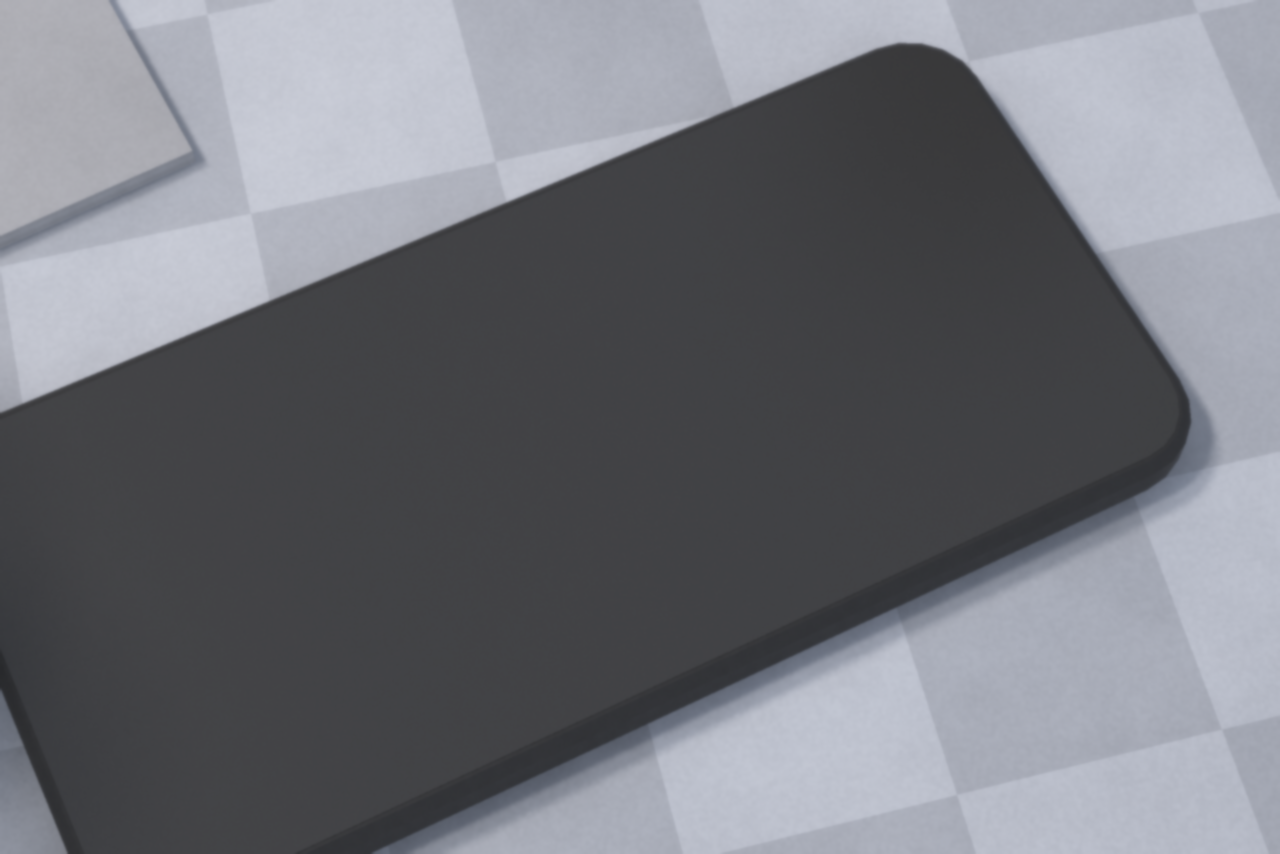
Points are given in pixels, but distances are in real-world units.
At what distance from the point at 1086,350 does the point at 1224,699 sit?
5.0 cm

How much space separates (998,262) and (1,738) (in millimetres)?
148

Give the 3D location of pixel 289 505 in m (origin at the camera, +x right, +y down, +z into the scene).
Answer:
(-0.046, 0.010, 0.332)

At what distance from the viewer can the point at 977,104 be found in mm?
361

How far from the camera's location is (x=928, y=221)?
1.156 ft

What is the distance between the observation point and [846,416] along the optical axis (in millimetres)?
339

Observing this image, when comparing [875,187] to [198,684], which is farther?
[875,187]

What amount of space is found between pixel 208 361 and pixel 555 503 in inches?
2.04

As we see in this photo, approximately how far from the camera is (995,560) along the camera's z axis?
336mm

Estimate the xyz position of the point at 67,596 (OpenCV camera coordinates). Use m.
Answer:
(-0.074, 0.022, 0.326)

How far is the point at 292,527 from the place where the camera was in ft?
1.086

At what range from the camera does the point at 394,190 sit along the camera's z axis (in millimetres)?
364

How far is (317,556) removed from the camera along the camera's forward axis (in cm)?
32.9

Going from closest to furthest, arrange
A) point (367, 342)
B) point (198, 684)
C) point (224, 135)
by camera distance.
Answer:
point (198, 684) < point (367, 342) < point (224, 135)

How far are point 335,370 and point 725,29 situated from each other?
0.271 ft

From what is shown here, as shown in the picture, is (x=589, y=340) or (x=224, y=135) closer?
(x=589, y=340)

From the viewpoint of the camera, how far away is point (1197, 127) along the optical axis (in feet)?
1.212

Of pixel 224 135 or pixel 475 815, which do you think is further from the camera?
pixel 224 135

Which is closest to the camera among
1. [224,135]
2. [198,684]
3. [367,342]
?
[198,684]

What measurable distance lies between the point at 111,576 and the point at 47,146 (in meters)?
0.072

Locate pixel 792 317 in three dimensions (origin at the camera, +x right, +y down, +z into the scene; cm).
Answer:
(2.1, -1.5, 34.6)

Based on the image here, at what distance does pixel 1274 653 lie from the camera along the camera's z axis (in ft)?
1.091

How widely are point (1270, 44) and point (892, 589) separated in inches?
4.33
